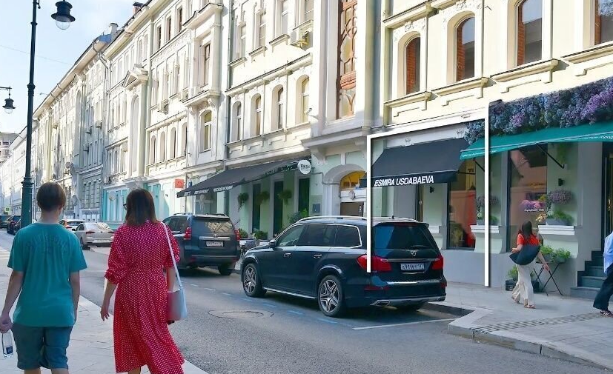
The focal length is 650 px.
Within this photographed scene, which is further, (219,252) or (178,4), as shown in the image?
(178,4)

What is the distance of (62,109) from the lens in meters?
68.7

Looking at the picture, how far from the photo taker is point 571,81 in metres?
13.9

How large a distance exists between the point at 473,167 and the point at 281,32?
11.4 m

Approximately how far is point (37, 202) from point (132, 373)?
1.54 meters

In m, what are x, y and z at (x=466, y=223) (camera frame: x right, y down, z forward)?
(4.12, 0.94, 16.98)

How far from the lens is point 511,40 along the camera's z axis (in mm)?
15506

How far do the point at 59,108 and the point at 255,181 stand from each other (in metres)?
52.1

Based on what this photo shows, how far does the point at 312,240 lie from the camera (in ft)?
39.3

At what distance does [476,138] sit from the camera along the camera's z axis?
15.2 m

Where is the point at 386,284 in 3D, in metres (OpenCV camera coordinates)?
(1.29, 1.57, 10.56)

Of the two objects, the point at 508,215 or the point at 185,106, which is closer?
the point at 508,215

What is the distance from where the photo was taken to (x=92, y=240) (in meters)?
34.2

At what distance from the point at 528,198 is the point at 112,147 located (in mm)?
38897

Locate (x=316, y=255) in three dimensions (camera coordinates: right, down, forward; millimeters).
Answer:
(169, 1228, 11574)

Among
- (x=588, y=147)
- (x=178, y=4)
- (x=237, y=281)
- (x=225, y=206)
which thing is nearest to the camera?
(x=588, y=147)

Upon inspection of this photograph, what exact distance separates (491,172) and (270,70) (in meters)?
11.8

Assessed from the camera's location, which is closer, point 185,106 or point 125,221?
point 125,221

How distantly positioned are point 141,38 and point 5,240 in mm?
15961

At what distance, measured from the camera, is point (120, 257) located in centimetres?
502

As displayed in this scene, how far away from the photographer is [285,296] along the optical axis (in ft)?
45.3

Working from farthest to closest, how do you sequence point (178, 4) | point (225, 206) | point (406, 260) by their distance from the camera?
point (178, 4) > point (225, 206) > point (406, 260)

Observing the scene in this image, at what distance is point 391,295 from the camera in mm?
10607
